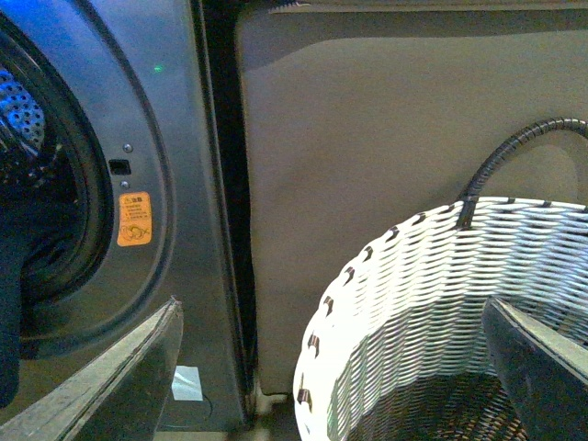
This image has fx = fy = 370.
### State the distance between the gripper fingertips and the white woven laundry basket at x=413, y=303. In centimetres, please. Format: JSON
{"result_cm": 29.7}

